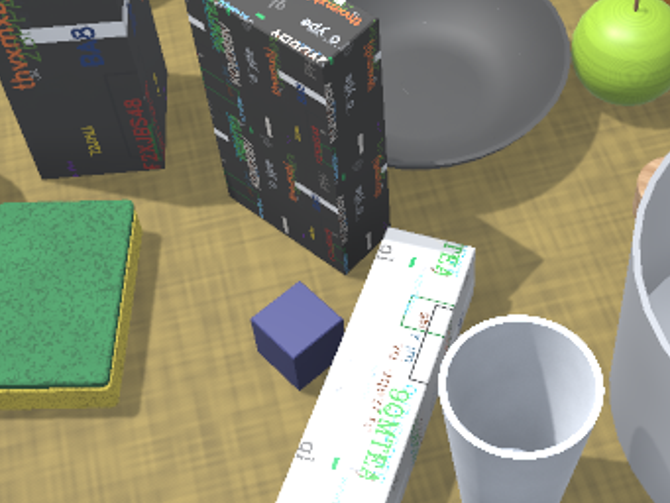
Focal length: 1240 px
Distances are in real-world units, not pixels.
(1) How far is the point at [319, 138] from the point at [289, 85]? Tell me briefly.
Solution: 3.0 cm
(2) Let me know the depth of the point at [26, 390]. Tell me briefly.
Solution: 60.8 cm from the camera.
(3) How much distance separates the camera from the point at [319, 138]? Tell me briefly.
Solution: About 57.5 cm from the camera.
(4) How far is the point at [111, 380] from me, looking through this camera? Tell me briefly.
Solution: Looks like 60.8 cm.
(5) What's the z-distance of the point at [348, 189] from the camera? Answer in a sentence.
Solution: I'd say 60.8 cm.
